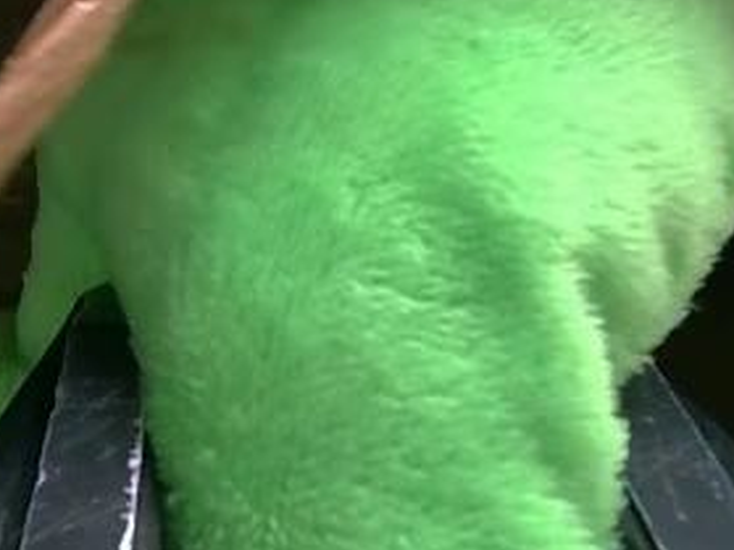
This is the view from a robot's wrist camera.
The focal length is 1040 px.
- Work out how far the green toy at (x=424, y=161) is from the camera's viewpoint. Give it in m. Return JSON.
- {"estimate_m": 0.062}
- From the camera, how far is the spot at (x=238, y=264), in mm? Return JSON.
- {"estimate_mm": 63}
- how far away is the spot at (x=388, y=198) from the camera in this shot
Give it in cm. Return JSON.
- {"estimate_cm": 6.2}
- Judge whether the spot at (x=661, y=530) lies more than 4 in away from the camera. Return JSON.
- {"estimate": false}
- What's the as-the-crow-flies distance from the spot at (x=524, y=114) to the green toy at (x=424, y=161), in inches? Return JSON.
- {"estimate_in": 0.3}
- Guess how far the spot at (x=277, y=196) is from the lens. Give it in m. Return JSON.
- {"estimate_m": 0.063}
